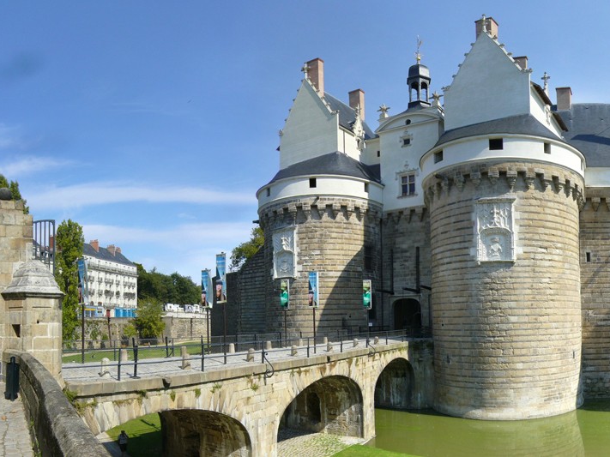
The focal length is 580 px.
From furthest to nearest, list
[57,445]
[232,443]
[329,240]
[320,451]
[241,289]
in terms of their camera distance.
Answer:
[241,289]
[329,240]
[320,451]
[232,443]
[57,445]

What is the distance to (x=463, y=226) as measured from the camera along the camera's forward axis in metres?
25.8

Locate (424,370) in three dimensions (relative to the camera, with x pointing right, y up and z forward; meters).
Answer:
(5.73, -6.84, 27.82)

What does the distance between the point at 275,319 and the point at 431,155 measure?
11.9 metres

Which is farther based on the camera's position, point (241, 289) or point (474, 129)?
point (241, 289)

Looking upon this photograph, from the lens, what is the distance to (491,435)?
22.5 meters

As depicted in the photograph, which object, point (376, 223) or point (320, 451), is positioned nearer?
point (320, 451)

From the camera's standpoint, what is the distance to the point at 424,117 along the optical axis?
33.1 metres

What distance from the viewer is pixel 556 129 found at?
102ft

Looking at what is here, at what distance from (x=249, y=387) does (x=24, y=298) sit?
7.50 m

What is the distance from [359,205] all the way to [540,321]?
1150cm

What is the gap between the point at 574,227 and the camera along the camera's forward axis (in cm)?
2711

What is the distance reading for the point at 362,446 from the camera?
21402 millimetres

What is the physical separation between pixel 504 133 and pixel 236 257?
1778 inches

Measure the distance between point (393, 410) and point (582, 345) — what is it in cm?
1033

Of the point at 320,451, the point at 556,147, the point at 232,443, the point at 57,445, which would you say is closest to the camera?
the point at 57,445

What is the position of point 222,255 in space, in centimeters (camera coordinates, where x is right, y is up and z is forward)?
(-362, -121, 2557)

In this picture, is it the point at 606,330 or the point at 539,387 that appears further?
the point at 606,330

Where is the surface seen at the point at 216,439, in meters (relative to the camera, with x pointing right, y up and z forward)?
(-2.63, -6.29, 17.32)

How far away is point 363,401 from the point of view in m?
22.9

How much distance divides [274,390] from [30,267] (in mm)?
8799

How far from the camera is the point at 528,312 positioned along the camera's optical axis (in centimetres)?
2463

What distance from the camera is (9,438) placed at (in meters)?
7.83
